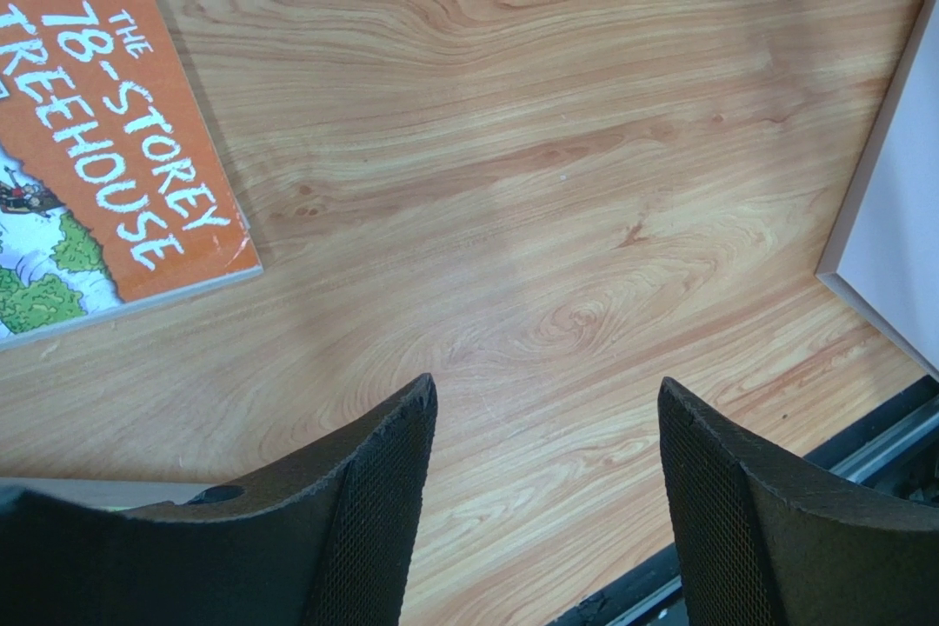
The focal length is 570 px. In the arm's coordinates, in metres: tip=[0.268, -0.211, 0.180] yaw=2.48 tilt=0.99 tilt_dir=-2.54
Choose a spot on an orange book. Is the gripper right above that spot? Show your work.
Orange book: at (117, 236)
Going straight down, the gripper lands at: (413, 365)
Error right in the picture: about -0.126 m
Error up in the picture: about 0.053 m
Picture right, in the arm's axes = (cos(yaw), sin(yaw)) = (cos(2.48), sin(2.48)) = (-0.789, 0.614)
Picture up, in the arm's axes = (-sin(yaw), cos(yaw)) = (-0.614, -0.789)
Move = error right * picture right + error up * picture up = -0.126 * (-0.789, 0.614) + 0.053 * (-0.614, -0.789) = (0.067, -0.119) m
New position = tip + move = (0.268, -0.211) + (0.067, -0.119) = (0.335, -0.330) m
Distance to move = sqrt(0.067^2 + (-0.119)^2) = 0.137 m
Lined up (within 0.02 m)? 0.137 >= 0.02, so no
